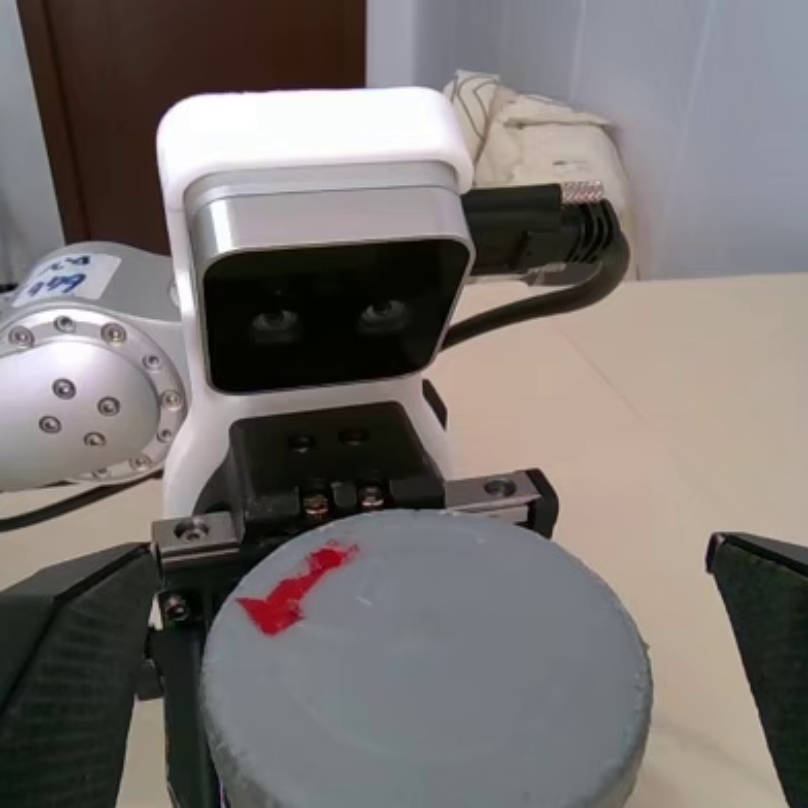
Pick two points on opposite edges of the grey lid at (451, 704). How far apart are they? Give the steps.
True span ≈ 4.4 cm
Opposite edges: (205, 704), (650, 704)
Span in the image = 650 - 205 = 445 px
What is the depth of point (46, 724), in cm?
6.9
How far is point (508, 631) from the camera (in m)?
0.084
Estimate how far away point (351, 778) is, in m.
0.070
